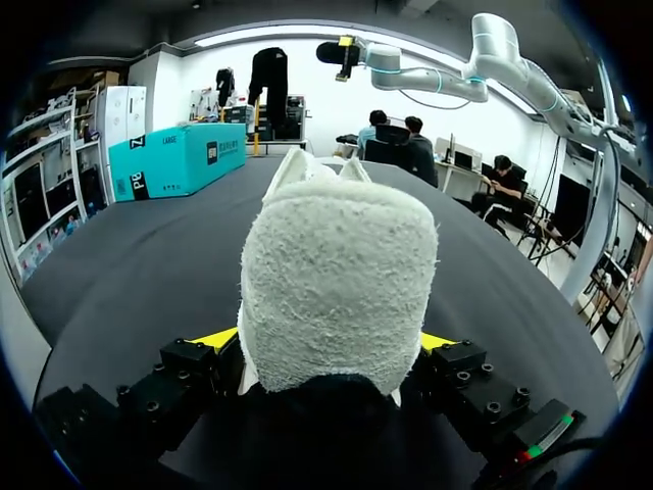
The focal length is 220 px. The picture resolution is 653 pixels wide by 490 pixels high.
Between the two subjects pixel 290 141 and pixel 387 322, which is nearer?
pixel 387 322

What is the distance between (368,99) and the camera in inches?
99.60

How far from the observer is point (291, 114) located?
2.298m

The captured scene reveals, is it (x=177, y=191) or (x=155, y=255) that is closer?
(x=155, y=255)

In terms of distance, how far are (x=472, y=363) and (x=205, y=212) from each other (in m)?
0.372

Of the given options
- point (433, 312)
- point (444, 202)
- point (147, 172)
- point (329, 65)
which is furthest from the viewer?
point (329, 65)

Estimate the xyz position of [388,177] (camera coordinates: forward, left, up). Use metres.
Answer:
(0.676, -0.214, 0.246)

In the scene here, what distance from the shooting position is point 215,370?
0.209 feet

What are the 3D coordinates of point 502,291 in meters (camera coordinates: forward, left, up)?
(0.194, -0.218, -0.051)

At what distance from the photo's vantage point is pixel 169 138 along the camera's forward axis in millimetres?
312

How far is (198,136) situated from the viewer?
36.9 cm

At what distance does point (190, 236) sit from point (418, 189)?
59.4 centimetres

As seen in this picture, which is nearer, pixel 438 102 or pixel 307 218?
pixel 307 218

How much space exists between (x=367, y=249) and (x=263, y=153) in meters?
3.376

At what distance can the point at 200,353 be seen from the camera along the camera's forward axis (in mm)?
61

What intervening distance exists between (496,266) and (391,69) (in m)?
0.660

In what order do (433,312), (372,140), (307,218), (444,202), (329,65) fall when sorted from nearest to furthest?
(307,218), (433,312), (444,202), (372,140), (329,65)

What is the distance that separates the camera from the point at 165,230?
10.00 inches

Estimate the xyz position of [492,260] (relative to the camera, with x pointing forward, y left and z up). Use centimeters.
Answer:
(25.7, -25.7, -1.6)

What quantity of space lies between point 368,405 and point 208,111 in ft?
12.529

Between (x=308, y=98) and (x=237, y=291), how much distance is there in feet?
10.542

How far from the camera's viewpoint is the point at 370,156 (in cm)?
166.4

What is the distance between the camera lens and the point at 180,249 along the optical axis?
21.6 centimetres
